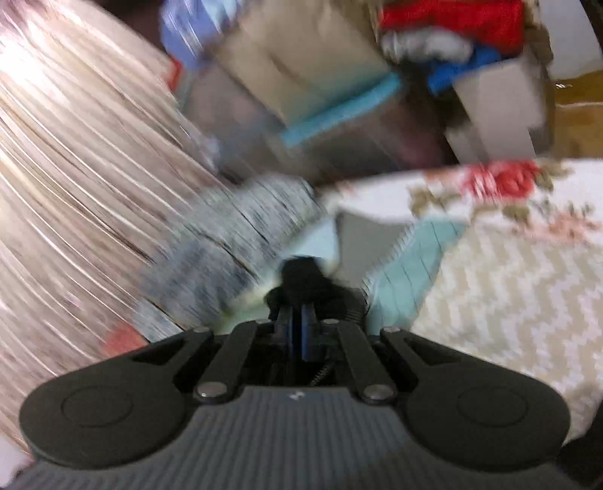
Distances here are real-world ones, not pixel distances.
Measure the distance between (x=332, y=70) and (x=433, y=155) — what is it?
24.0 cm

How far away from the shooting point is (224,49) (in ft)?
1.527

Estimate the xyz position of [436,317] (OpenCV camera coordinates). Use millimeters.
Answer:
(146, 76, 259)

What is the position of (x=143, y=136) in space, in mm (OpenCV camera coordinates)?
(-684, -489, 1075)

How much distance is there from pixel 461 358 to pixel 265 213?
0.601 m

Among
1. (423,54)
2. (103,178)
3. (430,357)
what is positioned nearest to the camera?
(430,357)

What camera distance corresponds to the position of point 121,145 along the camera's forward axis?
102.9cm

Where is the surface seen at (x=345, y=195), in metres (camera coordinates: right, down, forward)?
(0.102, -0.099, 0.562)

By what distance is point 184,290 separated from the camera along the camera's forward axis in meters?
0.638

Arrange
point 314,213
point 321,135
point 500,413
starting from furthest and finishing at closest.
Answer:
point 314,213 > point 321,135 > point 500,413

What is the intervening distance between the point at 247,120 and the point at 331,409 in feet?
2.154

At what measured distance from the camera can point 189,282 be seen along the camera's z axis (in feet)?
2.110

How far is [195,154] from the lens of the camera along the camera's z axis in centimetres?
119.4

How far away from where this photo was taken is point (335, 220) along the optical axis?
53.3 cm

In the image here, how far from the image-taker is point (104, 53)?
918 millimetres

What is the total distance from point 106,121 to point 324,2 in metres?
1.134

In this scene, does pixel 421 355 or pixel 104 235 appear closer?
pixel 421 355

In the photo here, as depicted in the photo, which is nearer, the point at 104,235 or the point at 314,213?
the point at 314,213

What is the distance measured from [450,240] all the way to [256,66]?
18.43 inches

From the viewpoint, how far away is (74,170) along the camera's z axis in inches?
36.88

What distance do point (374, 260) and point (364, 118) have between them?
245mm

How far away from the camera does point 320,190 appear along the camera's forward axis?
65.9 cm

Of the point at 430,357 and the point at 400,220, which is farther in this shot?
the point at 400,220
